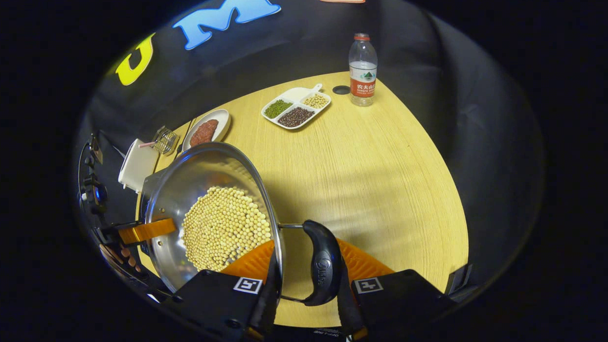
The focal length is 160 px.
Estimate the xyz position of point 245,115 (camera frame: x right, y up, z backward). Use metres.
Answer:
(-0.188, 0.200, -0.449)

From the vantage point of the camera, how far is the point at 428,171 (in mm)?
222

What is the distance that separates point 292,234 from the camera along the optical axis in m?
0.237

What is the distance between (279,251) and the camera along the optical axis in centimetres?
9.8

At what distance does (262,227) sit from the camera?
173mm

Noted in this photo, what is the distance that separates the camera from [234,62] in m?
0.390

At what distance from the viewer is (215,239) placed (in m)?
0.182

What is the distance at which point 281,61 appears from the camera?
1.392ft

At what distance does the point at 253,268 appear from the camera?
0.265 ft

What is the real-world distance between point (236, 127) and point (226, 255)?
39.4 centimetres

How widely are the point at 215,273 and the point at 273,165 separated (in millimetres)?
269

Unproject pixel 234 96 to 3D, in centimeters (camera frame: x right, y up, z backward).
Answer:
(-28.3, 34.6, -52.8)

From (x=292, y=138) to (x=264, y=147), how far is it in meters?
0.069

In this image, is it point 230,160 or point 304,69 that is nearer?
point 230,160

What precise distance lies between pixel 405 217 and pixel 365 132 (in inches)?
8.06

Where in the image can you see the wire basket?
[165, 140]

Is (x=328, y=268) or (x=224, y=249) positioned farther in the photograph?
(x=224, y=249)

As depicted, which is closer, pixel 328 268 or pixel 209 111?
pixel 328 268
